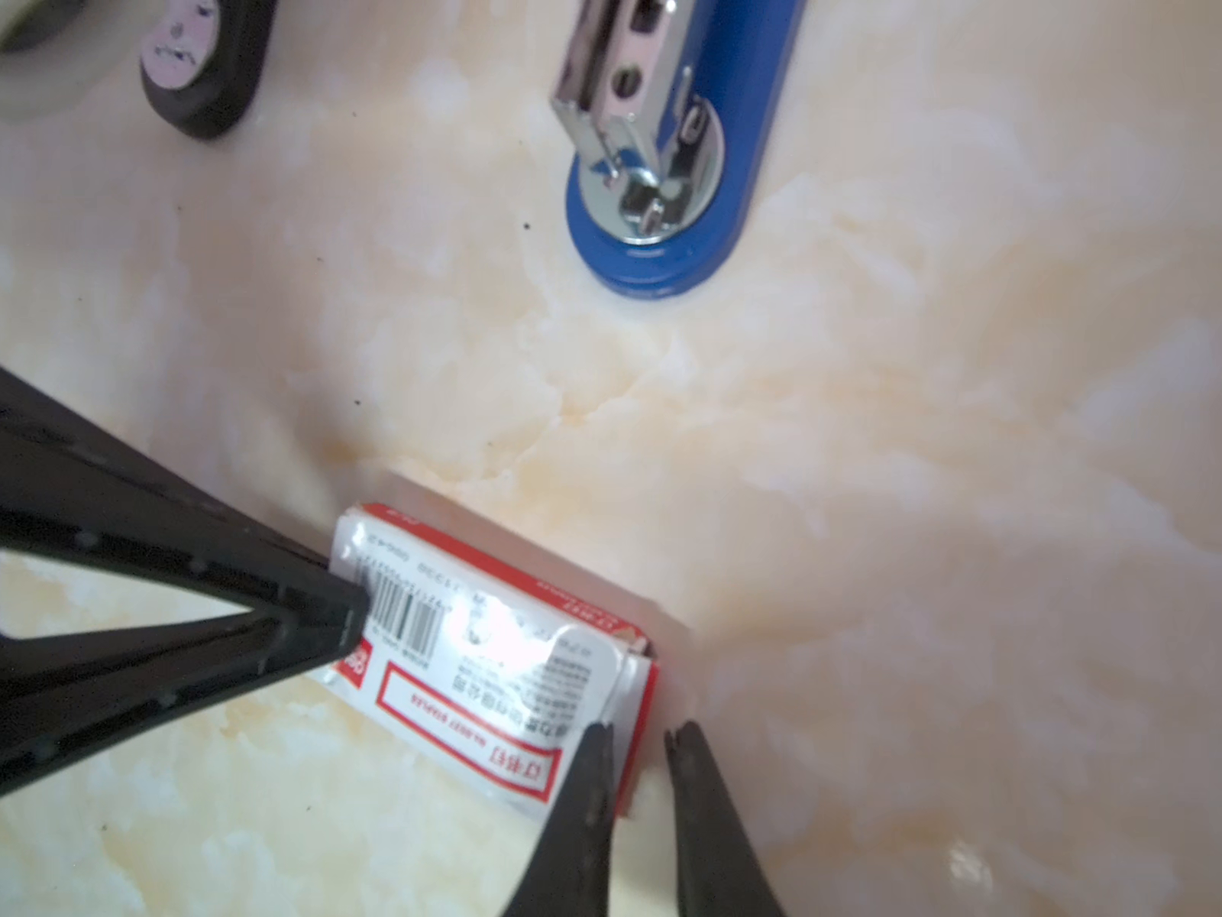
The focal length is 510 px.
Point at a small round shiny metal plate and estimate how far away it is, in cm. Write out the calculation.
Position in the image: (644, 212)
Edges: (594, 221), (724, 143)
Size in pixels = sqrt((724 - 594)^2 + (221 - 143)^2) = 152 px
Real size: about 2.7 cm
Depth = focal length * real size / size in pixels = 510 * 2.7 / 152 = 9.1 cm
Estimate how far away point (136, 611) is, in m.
0.149
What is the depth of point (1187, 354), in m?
0.082
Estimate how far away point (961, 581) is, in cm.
9.0
